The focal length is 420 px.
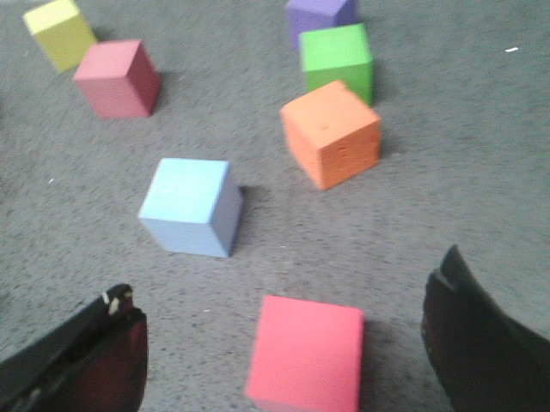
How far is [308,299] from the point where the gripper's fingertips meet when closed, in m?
0.222

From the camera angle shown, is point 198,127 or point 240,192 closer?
point 240,192

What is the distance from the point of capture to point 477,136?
1.304ft

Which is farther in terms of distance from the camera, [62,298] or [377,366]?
[62,298]

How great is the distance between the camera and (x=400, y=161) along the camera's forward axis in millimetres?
394

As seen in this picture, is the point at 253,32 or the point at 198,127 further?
the point at 253,32

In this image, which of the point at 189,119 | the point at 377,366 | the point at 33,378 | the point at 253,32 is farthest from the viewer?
the point at 253,32

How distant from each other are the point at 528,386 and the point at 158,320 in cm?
30.9

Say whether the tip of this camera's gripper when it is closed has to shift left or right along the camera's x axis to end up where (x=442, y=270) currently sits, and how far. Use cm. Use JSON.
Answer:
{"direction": "right", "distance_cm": 4.1}

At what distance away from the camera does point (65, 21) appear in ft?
1.700

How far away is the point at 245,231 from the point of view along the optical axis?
1.237 ft

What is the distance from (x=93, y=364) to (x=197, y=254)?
0.929 ft

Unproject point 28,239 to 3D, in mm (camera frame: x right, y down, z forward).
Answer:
(-232, 41, 407)

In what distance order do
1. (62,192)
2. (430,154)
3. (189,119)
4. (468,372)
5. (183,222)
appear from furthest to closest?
(189,119) → (62,192) → (430,154) → (183,222) → (468,372)

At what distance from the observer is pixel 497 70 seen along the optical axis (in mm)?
442

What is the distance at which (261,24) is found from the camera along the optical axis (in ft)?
1.815

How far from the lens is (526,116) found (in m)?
0.403

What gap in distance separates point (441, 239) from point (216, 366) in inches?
7.95

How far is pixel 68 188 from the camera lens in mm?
438

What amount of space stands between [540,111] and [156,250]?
0.380 m

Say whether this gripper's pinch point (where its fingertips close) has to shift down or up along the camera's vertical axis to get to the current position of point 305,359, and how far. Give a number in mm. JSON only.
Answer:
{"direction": "down", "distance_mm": 64}

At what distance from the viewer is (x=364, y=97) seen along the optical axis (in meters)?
0.425

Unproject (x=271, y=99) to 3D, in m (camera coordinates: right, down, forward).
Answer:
(0.000, -0.107, 0.468)

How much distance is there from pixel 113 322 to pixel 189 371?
24.0 cm

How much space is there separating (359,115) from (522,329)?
28.6 centimetres

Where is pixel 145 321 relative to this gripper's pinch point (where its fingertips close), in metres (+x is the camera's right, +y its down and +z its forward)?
(-0.039, 0.004, 0.004)

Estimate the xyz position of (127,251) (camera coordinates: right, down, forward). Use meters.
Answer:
(-0.131, 0.050, 0.384)
